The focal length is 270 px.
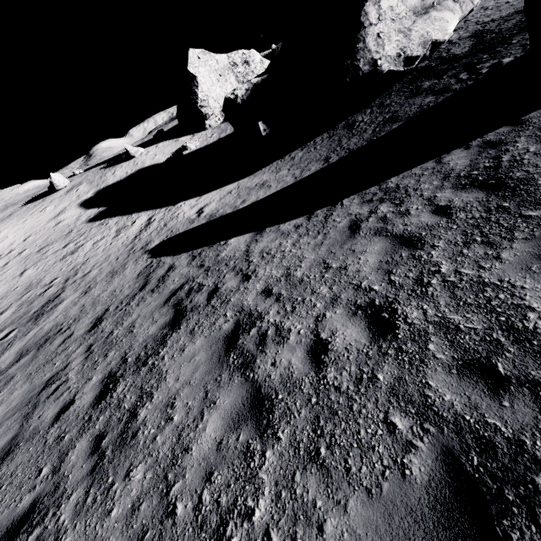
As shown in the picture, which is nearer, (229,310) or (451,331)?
(451,331)

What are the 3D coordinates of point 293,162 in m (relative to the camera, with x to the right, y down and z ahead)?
(1.38, -6.41, 16.09)

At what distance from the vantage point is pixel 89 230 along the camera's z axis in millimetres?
21266

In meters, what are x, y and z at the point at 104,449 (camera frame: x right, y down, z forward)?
(-2.74, 2.95, 4.47)

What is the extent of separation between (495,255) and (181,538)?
213 inches

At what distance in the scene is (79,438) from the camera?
4949 mm

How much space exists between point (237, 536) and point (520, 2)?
27946mm

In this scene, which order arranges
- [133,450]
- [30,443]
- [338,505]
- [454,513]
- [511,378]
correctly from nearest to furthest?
[454,513] < [338,505] < [511,378] < [133,450] < [30,443]

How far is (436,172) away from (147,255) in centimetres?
1230

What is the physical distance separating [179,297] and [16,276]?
16847mm

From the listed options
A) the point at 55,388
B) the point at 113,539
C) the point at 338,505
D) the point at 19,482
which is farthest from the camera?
the point at 55,388

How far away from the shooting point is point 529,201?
4.63 meters

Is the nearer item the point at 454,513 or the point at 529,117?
the point at 454,513

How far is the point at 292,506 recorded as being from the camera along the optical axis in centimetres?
268

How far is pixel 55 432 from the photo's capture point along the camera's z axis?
5.40 m

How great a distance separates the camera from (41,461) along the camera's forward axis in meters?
4.88

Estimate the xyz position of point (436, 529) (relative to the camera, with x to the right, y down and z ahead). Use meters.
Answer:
(1.28, 2.00, 2.09)

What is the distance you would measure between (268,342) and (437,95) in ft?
44.8

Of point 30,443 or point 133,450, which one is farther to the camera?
point 30,443

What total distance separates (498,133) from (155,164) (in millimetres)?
30675

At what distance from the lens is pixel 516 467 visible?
2154 mm

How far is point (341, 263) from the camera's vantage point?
5.85 metres

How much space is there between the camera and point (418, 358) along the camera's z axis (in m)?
3.29
